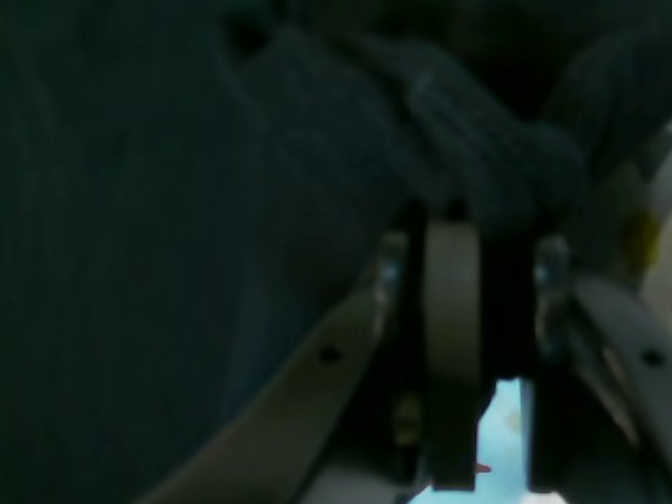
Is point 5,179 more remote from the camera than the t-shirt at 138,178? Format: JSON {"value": true}
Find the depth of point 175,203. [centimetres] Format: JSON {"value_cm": 26.5}
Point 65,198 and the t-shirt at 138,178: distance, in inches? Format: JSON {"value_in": 2.6}
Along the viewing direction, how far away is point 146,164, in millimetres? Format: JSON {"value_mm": 275}
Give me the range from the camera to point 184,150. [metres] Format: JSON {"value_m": 0.256}
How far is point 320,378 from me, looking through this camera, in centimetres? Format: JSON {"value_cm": 8.4}
